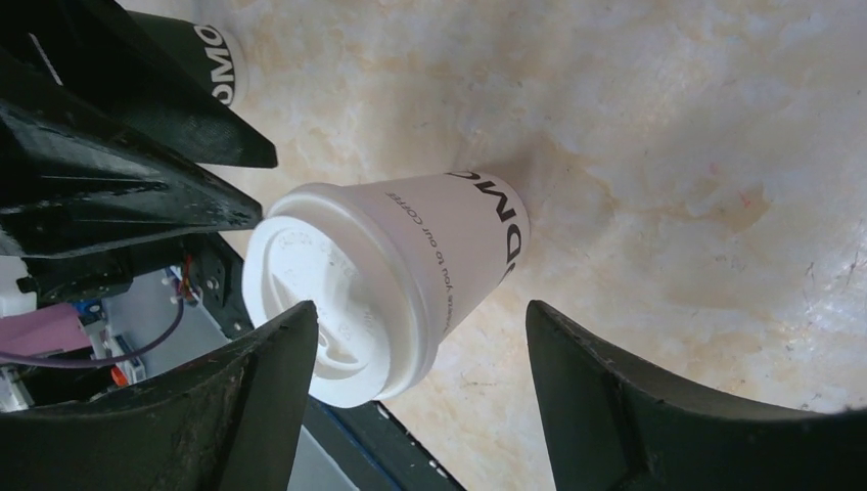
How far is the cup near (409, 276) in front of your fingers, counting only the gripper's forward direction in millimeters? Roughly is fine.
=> 6
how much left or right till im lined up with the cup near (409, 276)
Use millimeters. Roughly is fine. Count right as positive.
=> -4
